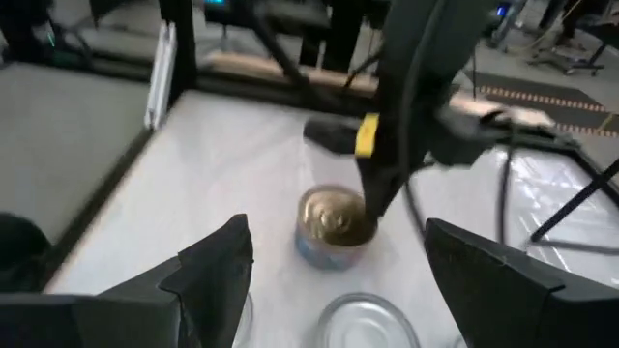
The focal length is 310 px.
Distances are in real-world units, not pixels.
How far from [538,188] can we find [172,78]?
62.8 centimetres

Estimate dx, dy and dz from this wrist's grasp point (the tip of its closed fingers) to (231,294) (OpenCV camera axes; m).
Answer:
(-0.033, 0.013, -0.025)

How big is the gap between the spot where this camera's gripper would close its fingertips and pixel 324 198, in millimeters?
238

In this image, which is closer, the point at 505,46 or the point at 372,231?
the point at 372,231

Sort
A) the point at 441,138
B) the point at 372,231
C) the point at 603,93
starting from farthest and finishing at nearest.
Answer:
the point at 603,93
the point at 372,231
the point at 441,138

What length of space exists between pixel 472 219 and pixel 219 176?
13.69 inches

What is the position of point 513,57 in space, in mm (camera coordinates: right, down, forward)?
(2616, -1564, 4102)

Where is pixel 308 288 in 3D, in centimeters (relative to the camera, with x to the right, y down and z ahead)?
(-0.7, 11.3, 31.5)

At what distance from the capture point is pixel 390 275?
0.343 m

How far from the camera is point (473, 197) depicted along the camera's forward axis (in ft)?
1.528

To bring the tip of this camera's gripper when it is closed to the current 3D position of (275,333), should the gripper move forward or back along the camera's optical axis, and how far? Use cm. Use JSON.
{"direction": "forward", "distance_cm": 16.8}

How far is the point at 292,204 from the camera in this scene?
396 millimetres

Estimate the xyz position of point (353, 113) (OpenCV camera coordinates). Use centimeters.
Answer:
(7.0, -11.2, 56.3)

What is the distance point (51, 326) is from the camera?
0.035m

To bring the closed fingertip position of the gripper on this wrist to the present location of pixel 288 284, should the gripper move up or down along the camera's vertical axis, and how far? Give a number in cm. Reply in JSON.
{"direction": "down", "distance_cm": 9.0}

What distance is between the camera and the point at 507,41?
441.1 centimetres

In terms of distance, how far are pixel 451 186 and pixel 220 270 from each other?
46.2 cm

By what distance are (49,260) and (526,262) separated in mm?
377

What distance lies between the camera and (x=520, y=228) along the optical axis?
17.07 inches

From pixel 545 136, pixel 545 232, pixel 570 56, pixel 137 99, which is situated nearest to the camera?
pixel 545 232

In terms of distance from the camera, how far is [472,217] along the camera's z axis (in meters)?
0.433

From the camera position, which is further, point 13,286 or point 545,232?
point 545,232

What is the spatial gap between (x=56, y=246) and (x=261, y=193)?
0.215 m

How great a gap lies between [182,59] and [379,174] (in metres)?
0.399

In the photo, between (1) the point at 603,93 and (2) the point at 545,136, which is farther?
(1) the point at 603,93

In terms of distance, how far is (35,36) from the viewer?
51.6cm

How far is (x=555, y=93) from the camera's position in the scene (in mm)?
3310
